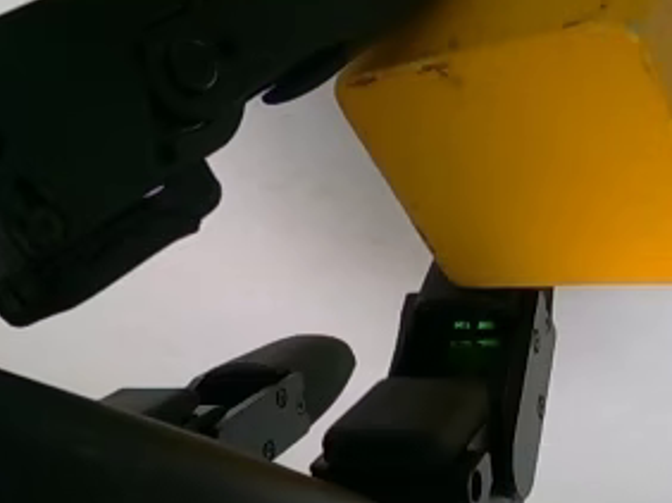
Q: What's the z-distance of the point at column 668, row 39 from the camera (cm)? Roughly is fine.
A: 12 centimeters.
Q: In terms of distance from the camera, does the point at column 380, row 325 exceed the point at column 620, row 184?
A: Yes.
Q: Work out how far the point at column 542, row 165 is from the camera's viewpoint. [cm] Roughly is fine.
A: 13 centimeters.
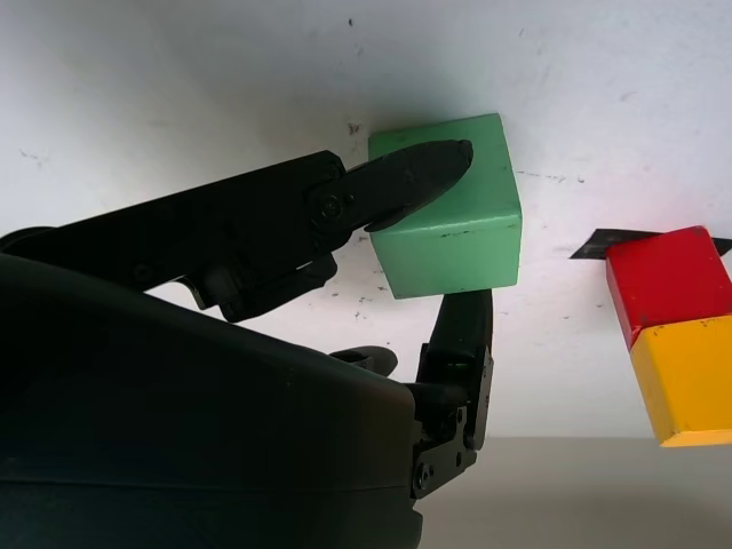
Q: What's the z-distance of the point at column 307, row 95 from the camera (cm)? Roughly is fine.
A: 15 centimeters.
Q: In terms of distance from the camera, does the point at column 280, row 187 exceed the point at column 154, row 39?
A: No.
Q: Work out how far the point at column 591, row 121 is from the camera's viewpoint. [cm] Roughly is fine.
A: 16 centimeters.
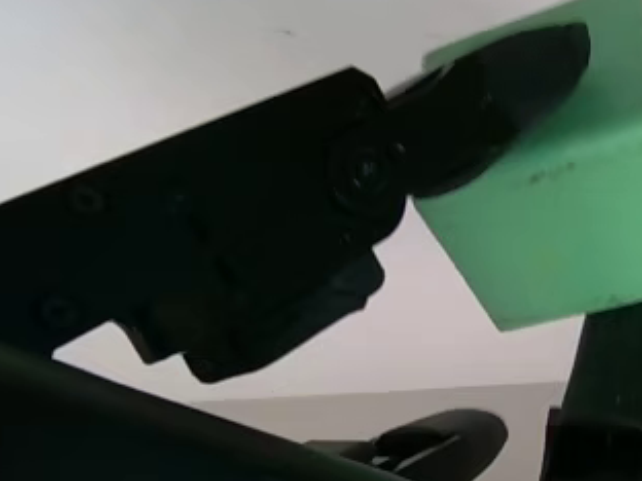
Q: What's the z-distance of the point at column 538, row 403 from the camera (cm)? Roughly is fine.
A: 76 centimeters.
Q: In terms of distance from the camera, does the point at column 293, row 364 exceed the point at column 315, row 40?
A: Yes.
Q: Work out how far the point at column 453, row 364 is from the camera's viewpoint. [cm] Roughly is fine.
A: 69 centimeters.
